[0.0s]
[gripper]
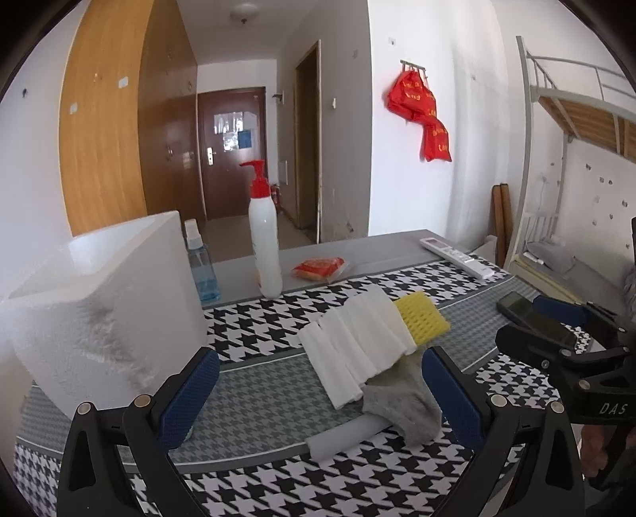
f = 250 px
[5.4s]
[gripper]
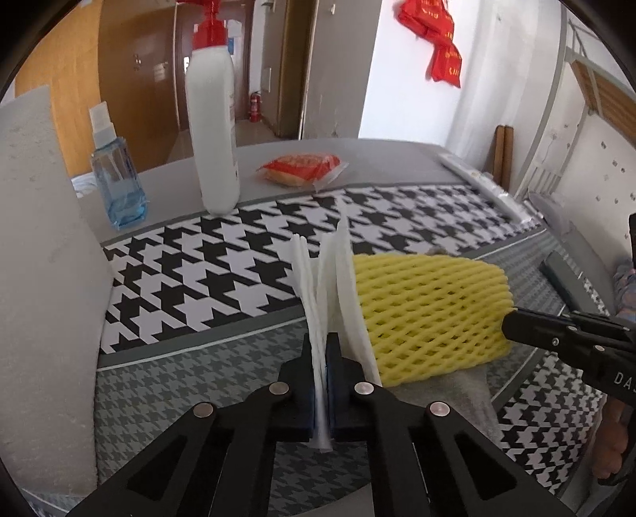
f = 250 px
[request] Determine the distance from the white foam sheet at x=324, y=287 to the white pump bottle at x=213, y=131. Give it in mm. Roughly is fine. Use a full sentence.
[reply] The distance separating the white foam sheet at x=324, y=287 and the white pump bottle at x=213, y=131 is roughly 140 millimeters.
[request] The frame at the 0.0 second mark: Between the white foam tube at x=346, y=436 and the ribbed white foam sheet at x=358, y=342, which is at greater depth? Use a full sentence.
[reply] Between the white foam tube at x=346, y=436 and the ribbed white foam sheet at x=358, y=342, the one lying at greater depth is the ribbed white foam sheet.
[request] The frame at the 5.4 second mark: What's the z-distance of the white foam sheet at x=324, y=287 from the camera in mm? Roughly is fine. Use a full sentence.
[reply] Along the camera's viewing axis, the white foam sheet at x=324, y=287 is 136 millimeters out.
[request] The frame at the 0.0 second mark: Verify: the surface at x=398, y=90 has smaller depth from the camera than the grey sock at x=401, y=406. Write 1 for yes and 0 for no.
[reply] 0
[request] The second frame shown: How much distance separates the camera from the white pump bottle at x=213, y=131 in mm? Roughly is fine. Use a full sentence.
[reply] From where the picture was taken, the white pump bottle at x=213, y=131 is about 146 millimeters away.
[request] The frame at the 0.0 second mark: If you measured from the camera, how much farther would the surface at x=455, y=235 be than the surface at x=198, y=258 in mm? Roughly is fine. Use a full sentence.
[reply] Compared with the surface at x=198, y=258, the surface at x=455, y=235 is farther from the lens by 1447 millimeters.
